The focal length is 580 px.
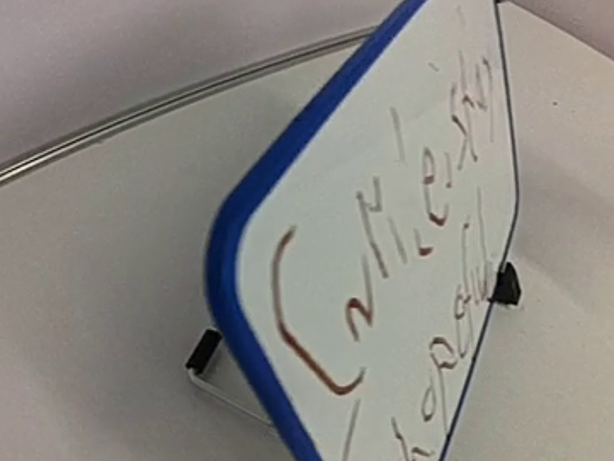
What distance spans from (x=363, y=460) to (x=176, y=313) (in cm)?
19.9

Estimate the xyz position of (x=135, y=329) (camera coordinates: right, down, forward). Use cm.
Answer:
(-10.6, 5.9, 34.1)

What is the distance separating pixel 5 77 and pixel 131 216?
0.544 feet

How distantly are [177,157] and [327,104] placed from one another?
0.329m

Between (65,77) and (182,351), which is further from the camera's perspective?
(65,77)

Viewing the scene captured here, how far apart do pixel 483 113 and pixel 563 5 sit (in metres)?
0.597

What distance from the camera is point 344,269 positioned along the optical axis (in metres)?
0.161

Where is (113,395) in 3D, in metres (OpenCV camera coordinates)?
(-0.111, 0.093, 0.309)

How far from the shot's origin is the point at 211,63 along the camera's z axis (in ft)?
1.869

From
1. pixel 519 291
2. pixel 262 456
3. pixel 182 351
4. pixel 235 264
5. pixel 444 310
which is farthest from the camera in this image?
pixel 519 291

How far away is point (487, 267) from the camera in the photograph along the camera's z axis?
0.332 metres

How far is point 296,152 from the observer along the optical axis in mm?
135

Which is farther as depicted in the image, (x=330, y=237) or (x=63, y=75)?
(x=63, y=75)

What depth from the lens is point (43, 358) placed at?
32.0 cm

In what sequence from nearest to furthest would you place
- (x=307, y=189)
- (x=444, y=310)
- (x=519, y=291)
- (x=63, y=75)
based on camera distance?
(x=307, y=189) < (x=444, y=310) < (x=519, y=291) < (x=63, y=75)

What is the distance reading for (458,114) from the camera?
258 millimetres

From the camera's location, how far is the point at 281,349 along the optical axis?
13.1cm

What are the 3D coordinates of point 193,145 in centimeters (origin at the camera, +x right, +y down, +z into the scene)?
(-9.4, -7.0, 46.9)

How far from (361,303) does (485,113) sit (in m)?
0.177

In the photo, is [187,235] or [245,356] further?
[187,235]

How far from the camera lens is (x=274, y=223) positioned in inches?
5.06

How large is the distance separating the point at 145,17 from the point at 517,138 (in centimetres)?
36.3

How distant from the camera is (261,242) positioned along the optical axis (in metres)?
0.124
